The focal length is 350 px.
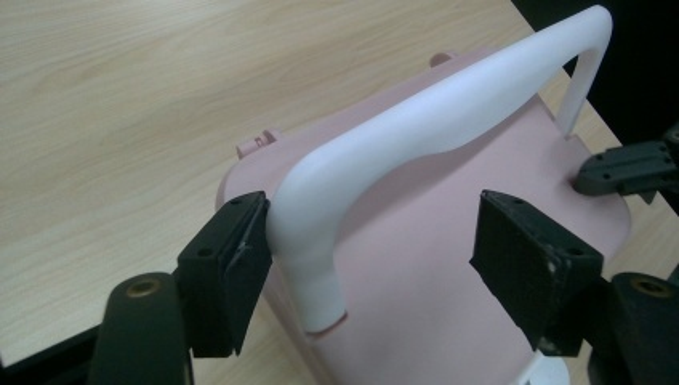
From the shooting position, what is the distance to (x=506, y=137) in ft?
0.638

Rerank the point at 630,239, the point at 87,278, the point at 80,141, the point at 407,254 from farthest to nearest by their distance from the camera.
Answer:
the point at 630,239 → the point at 80,141 → the point at 87,278 → the point at 407,254

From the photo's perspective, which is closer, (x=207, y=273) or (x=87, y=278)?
(x=207, y=273)

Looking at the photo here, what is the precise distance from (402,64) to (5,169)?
1.213 feet

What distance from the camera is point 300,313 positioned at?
112mm

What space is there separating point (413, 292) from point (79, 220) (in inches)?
9.88

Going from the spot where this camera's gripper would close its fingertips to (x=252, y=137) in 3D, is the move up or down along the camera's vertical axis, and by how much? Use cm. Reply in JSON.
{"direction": "up", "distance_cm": 5.8}

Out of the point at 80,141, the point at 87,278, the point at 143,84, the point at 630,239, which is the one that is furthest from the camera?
the point at 630,239

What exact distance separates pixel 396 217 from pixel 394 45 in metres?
0.308

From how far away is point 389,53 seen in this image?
0.396 meters

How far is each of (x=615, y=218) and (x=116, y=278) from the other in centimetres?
33.0

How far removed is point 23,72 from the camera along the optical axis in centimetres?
27.4

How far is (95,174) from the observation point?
0.876 ft

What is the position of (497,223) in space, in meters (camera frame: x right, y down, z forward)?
(0.041, 0.008, 0.089)

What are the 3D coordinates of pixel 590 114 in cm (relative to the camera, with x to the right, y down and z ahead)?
(34.6, -10.8, 47.6)

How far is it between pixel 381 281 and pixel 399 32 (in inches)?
14.12

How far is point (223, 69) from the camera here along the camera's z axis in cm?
32.7

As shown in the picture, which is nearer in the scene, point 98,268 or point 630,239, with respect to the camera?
point 98,268

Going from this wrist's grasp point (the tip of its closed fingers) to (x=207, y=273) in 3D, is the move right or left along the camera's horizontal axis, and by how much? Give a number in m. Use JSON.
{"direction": "left", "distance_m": 0.036}

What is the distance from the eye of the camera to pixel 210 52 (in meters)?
0.329

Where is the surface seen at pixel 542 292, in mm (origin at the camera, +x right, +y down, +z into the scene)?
(42, 21, 72)

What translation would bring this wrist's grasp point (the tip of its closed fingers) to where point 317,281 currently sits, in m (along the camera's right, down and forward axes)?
(-0.016, 0.019, -0.011)

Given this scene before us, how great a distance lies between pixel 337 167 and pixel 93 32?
329 mm

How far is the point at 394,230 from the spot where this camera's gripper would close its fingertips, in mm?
42

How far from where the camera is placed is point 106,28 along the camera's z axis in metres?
0.305

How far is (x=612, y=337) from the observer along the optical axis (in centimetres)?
6.2

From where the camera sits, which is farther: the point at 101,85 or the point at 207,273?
the point at 101,85
